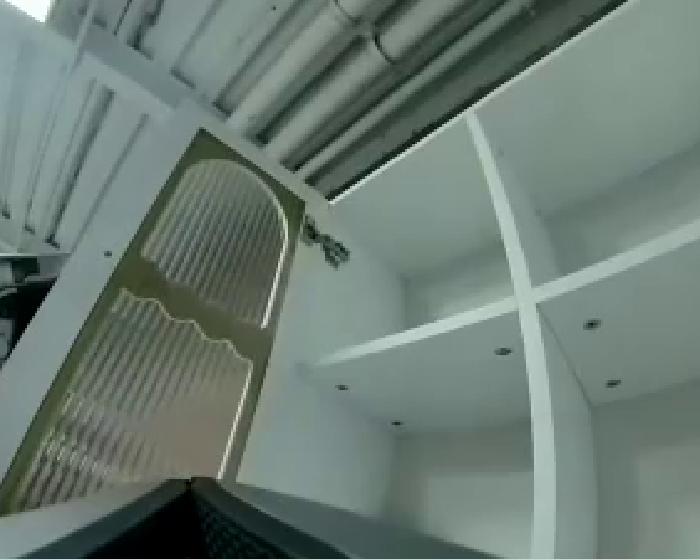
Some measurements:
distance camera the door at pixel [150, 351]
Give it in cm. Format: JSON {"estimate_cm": 32.8}
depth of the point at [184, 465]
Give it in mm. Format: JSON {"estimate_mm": 311}
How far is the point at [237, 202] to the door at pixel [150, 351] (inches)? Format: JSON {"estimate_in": 10.2}
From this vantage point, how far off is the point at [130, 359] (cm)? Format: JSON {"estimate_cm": 30.9}
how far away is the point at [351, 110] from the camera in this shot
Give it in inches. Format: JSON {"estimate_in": 46.0}
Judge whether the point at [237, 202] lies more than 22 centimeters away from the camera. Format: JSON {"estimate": true}
